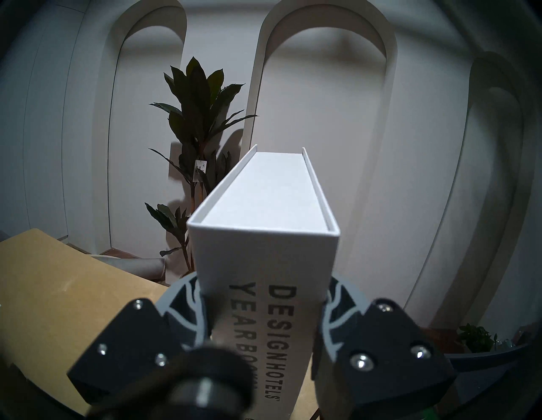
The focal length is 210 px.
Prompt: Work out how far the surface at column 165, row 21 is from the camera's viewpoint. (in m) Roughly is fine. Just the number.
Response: 1.31

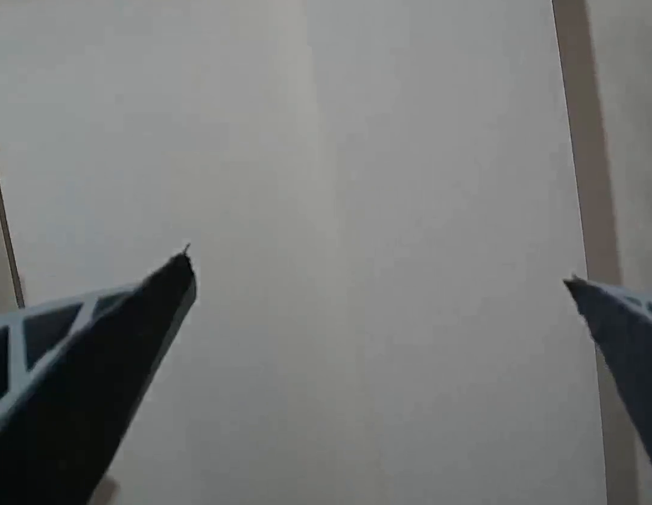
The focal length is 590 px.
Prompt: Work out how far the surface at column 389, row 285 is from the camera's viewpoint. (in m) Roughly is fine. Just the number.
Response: 1.22

